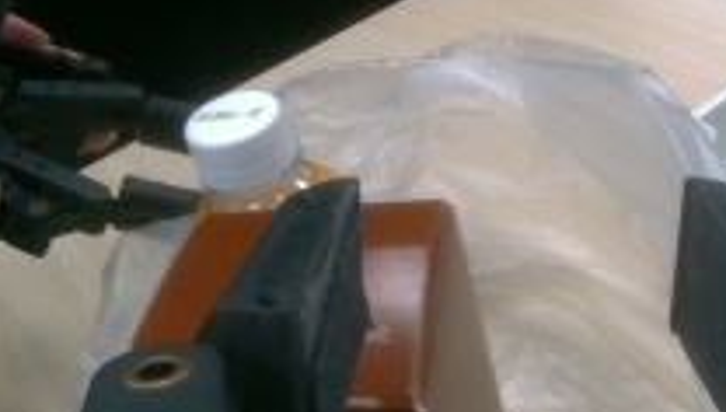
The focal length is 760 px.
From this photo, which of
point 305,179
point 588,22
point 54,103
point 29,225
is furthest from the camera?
point 588,22

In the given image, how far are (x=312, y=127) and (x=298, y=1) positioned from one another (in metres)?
1.211

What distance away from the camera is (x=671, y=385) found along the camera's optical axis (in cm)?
31.2

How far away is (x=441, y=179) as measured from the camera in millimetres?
381

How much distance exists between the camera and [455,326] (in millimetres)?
134

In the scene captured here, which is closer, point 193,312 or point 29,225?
point 193,312

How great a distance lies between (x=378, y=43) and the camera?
602 mm

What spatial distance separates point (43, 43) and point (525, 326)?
0.251 meters

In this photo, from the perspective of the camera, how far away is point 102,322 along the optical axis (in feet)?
1.059

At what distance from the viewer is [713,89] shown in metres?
0.456

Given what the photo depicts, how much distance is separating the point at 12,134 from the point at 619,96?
255mm

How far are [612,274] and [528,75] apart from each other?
12.4 centimetres

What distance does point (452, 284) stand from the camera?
0.137 metres

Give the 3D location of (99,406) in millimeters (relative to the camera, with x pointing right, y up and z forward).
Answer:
(-21, -16, 65)

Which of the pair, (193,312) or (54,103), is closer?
(193,312)

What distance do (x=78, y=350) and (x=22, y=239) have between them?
0.137 m

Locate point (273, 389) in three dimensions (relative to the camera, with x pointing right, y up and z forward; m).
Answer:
(-0.008, -0.017, 0.073)

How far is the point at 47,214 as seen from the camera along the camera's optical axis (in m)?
0.296

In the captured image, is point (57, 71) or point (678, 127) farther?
point (57, 71)

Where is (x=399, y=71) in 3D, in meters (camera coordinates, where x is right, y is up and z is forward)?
(0.016, 0.056, 0.314)

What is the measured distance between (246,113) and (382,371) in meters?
0.131

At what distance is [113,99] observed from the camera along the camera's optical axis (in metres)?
0.350

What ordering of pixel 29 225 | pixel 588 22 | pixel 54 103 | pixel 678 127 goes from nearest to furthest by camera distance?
pixel 678 127 < pixel 29 225 < pixel 54 103 < pixel 588 22
